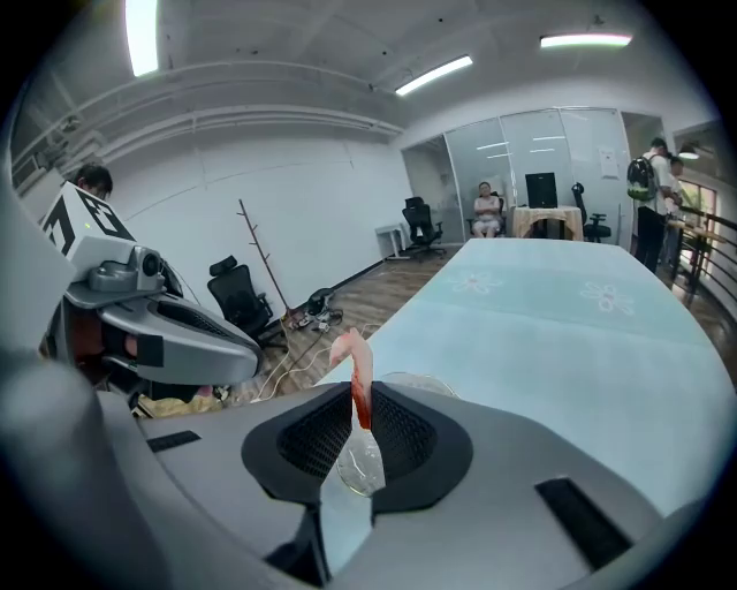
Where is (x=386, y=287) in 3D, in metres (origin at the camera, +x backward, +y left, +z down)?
(-2.467, -0.279, -0.117)

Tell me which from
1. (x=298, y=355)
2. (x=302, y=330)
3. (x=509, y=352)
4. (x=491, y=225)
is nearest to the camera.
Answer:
(x=509, y=352)

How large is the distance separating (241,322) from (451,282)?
187.5 centimetres

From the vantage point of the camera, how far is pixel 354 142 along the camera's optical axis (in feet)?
8.581

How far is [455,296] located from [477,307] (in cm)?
7.0

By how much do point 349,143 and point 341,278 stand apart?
97.94 inches

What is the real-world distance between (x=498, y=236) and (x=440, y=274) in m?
2.784

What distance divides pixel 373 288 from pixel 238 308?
5.690ft

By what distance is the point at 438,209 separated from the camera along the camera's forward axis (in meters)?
3.432

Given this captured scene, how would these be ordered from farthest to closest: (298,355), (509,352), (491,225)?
(491,225) → (298,355) → (509,352)

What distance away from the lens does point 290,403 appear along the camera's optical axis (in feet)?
0.232

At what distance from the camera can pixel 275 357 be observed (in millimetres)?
1633

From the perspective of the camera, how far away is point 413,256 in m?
3.334

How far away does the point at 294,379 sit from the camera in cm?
132.4

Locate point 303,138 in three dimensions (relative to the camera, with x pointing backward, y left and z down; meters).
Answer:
(-2.041, 0.963, -2.392)

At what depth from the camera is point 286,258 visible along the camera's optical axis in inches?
88.58

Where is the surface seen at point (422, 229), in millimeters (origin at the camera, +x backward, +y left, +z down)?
(-2804, -945, -1126)

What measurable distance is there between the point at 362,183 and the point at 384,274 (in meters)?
1.742

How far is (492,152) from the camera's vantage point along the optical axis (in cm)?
220.4

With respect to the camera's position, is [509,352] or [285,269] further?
[285,269]

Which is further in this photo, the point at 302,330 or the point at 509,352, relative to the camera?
the point at 302,330

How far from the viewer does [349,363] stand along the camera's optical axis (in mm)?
320

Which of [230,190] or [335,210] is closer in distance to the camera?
[230,190]
